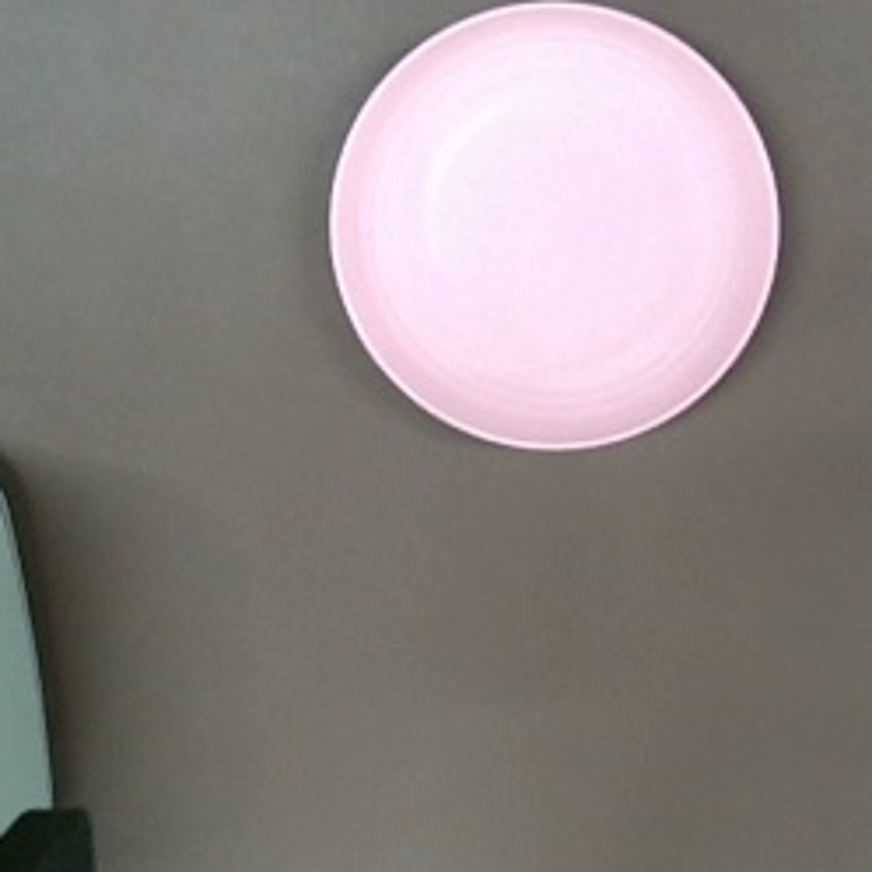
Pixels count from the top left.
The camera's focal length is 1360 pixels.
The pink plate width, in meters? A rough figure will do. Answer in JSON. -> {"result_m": 0.20}
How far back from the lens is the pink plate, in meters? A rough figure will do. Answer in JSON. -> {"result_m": 0.62}
